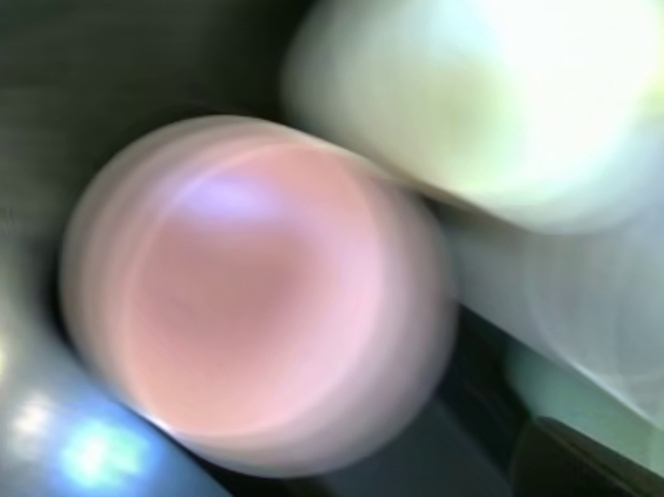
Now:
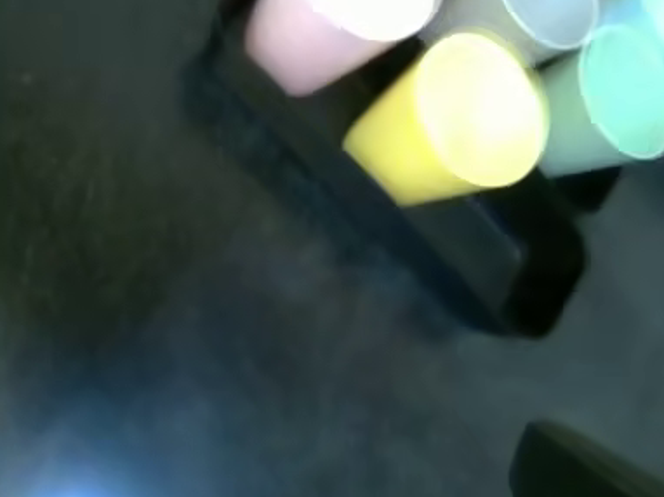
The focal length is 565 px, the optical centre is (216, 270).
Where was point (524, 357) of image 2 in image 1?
out of view
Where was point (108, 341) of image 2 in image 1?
out of view
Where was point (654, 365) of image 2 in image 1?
out of view
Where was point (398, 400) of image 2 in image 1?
out of view
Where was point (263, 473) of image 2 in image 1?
out of view
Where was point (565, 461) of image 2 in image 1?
on the gripper
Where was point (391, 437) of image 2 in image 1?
out of view
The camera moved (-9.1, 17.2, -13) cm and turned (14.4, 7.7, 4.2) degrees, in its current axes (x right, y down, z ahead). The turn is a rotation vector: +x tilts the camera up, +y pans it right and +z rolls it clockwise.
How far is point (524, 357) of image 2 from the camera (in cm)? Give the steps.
In image 1: out of view, so can't triangulate
Estimated depth ~ 36.6 cm
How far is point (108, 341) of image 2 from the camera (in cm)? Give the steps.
In image 1: out of view, so can't triangulate
Estimated depth ~ 27.6 cm
